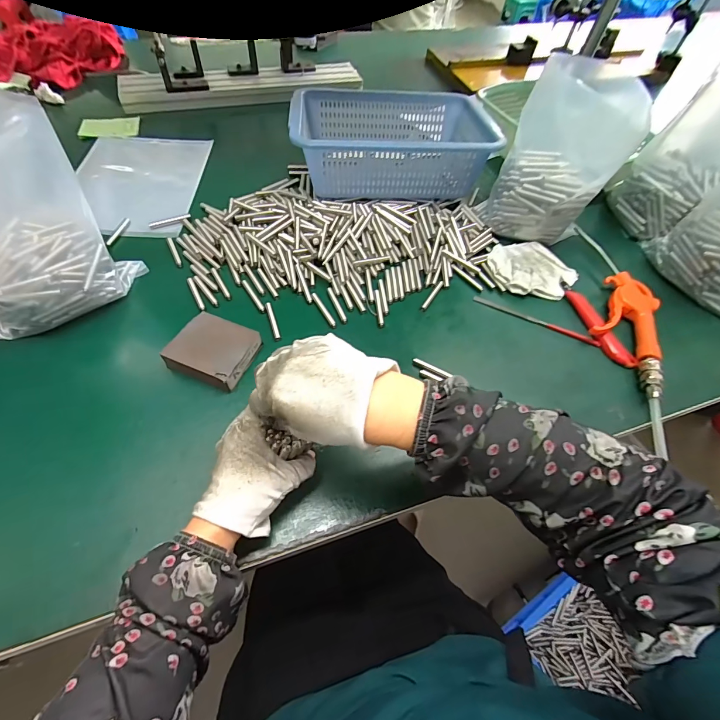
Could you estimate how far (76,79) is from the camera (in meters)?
0.79

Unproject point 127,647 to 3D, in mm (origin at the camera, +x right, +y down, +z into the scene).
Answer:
(-138, 171, 221)

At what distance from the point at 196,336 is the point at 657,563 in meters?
0.42

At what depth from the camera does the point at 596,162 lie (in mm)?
470

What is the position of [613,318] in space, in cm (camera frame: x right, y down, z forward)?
(31.7, -5.2, 46.5)

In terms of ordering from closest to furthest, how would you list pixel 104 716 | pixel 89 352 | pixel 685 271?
pixel 104 716 < pixel 89 352 < pixel 685 271

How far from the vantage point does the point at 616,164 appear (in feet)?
1.47

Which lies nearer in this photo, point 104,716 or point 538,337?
point 104,716

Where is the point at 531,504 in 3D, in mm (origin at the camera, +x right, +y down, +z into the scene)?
(111, 94, 241)

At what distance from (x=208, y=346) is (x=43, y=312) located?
0.609 ft

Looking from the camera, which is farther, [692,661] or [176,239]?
[176,239]

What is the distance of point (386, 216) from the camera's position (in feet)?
1.80

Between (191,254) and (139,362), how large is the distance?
165mm

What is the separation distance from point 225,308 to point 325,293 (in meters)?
0.13

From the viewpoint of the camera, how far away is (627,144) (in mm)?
430

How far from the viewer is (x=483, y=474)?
0.790 feet

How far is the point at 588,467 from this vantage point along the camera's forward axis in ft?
0.74

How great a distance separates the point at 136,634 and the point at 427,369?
0.33 meters

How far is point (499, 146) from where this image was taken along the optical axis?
0.51 meters

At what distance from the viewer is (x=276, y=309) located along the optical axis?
0.46m

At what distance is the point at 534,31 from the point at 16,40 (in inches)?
47.50

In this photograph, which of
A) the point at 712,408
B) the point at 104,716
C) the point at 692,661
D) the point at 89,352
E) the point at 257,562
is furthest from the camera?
the point at 712,408

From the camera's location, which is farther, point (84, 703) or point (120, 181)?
point (120, 181)
